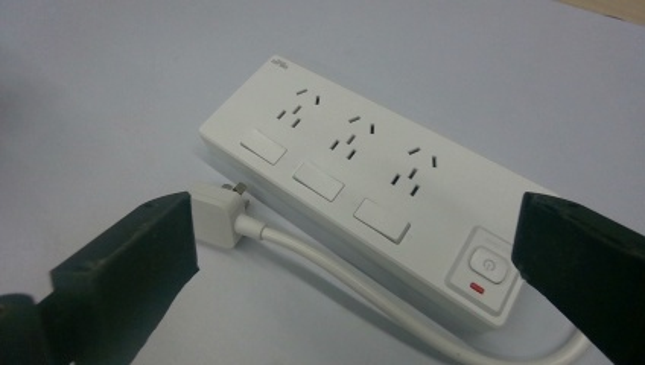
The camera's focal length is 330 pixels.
Query: Find the distance between the power button and the camera.
Result: about 167 mm
Query: Depth estimate for the power strip located at column 358, row 183, please.
Result: about 196 mm
Query: When you look at this picture and think about how far things are from the camera, which would you say is nearer, the plug or the spot at pixel column 600, row 92?
Result: the plug
